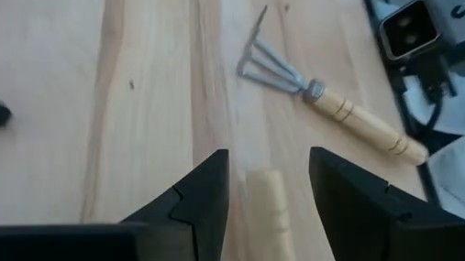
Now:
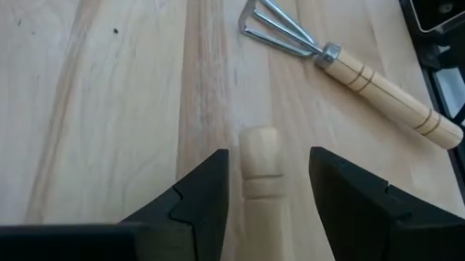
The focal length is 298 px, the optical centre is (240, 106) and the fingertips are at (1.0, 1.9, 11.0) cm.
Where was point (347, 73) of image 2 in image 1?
[330, 107]
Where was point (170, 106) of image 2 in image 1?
[184, 150]
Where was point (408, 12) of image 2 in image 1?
[380, 39]
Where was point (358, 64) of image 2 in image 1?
[339, 99]
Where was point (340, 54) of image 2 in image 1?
[324, 91]
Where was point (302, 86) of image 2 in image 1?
[292, 120]
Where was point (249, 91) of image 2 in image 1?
[249, 129]
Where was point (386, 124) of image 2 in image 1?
[365, 147]
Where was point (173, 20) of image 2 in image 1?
[180, 68]
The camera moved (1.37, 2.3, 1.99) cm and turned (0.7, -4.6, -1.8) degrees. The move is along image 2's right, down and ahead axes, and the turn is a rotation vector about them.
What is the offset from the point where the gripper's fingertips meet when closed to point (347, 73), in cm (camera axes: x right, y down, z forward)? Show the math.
Same point in image 1: (330, 107)
Lens distortion: small
With the camera's turn undone = (330, 107) rotated by (-0.7, 4.6, 1.8) degrees = (357, 114)
Parallax in y = 114 - 73 = 41 px
Pixels from centre = 114 - 106 = 8 px
Depth = (focal length * move down - pixels from centre * move ahead) / parallax = (298 * 2.3 - 8 * 1.99) / 41 = (685.4 - 15.92) / 41 = 669.48 / 41 = 16.3 cm
Right of the camera = (x - centre x) * depth / focal length = (347 - 240) * 16.3 / 298 = 5.9 cm
Down from the camera = (y - centre y) * depth / focal length = (73 - 106) * 16.3 / 298 = -1.8 cm
From the fingertips = (right, down, depth) - fingertips = (5.9, -1.8, 16.3) - (1.0, 1.9, 11.0) = (4.9, -3.7, 5.3) cm
Between the fingers? no
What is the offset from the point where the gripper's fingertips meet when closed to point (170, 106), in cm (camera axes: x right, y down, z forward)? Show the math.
Same point in image 1: (184, 150)
Lens distortion: small
With the camera's turn undone = (184, 150) rotated by (-0.7, 4.6, 1.8) degrees = (207, 152)
Parallax in y = 152 - 106 = 46 px
Pixels from centre = 152 - 106 = 46 px
Depth = (focal length * move down - pixels from centre * move ahead) / parallax = (298 * 2.3 - 46 * 1.99) / 46 = (685.4 - 91.54) / 46 = 593.86 / 46 = 12.9 cm
Right of the camera = (x - centre x) * depth / focal length = (170 - 240) * 12.9 / 298 = -3.0 cm
Down from the camera = (y - centre y) * depth / focal length = (106 - 106) * 12.9 / 298 = 0.0 cm
From the fingertips = (right, down, depth) - fingertips = (-3.0, 0.0, 12.9) - (1.0, 1.9, 11.0) = (-4.0, -1.9, 1.9) cm
Between the fingers? no
